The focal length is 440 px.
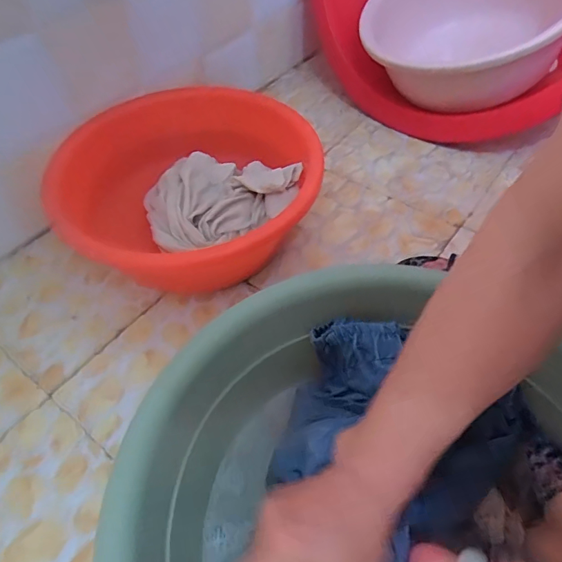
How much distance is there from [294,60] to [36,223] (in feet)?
2.191

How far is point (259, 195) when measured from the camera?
2.111 feet

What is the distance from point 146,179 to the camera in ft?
2.507

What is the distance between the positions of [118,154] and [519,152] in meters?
0.719

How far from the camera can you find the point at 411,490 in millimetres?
297

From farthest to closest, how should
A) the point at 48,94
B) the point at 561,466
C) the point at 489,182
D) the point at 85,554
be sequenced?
1. the point at 489,182
2. the point at 48,94
3. the point at 85,554
4. the point at 561,466

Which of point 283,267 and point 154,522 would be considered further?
point 283,267

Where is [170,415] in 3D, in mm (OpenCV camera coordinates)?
(-98, 120, 391)

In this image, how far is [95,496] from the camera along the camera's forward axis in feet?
1.618

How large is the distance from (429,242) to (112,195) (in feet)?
1.720

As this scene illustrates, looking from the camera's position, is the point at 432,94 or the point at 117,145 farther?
the point at 432,94

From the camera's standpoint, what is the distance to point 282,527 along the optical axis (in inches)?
11.23

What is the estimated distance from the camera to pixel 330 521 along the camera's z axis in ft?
0.917

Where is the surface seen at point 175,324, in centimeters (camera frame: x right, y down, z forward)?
(-15.2, 6.3, 63.1)

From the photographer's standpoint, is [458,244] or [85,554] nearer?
[85,554]

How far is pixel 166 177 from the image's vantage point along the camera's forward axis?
2.211 feet

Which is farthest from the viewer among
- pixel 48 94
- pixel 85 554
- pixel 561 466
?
pixel 48 94

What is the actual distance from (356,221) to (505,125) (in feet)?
1.032

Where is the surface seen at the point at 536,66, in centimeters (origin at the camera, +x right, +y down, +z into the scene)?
(44.3, -37.2, 76.5)

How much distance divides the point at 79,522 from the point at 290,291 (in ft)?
1.113

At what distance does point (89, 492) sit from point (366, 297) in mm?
377

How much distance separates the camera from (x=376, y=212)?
75.6 cm

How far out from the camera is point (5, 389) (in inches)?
22.51
